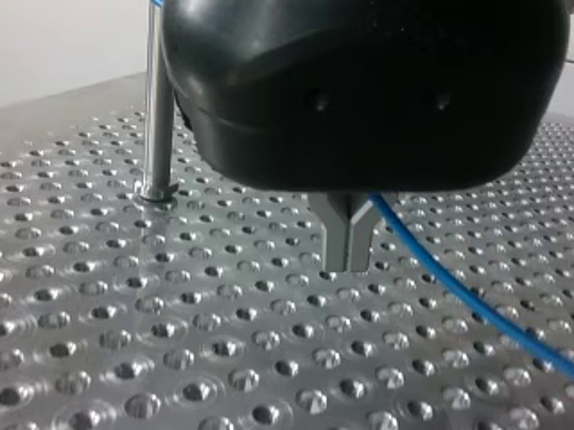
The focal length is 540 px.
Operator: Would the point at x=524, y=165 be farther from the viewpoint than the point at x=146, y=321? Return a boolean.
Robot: true
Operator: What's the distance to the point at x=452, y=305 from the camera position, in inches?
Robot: 8.2 in
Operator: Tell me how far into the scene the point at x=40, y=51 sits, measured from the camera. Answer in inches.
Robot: 51.1 in
